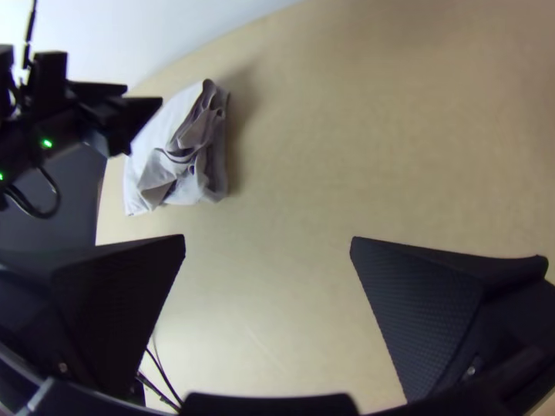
Would you say the point at <187, 196> is behind the point at <146, 120>, depth-wise, from the camera's view?
A: No
B: Yes
B

What is the distance between the camera and the point at <441, 242>?
A: 51.3 cm
B: 79.1 cm
C: 33.2 cm
D: 21.5 cm
D

Work out whether the point at <230, 270> or the point at <159, 348> is the more distant one.
A: the point at <159, 348>
B: the point at <230, 270>
A

The point at <356, 137> is how far from the camera?
A: 27.8 cm
B: 51.7 cm
C: 15.0 cm
A

Distance of the point at <106, 226> from the lens?
A: 117.4 cm
B: 65.4 cm
C: 36.4 cm
B

How distant is the point at <230, 270> from the point at <106, 226>?
A: 52.0 cm
B: 24.3 cm
A

Can you estimate how far the point at <159, 348> is from the point at <356, 137>?
A: 50.9 cm
B: 26.0 cm
C: 13.3 cm
D: 6.8 cm
A

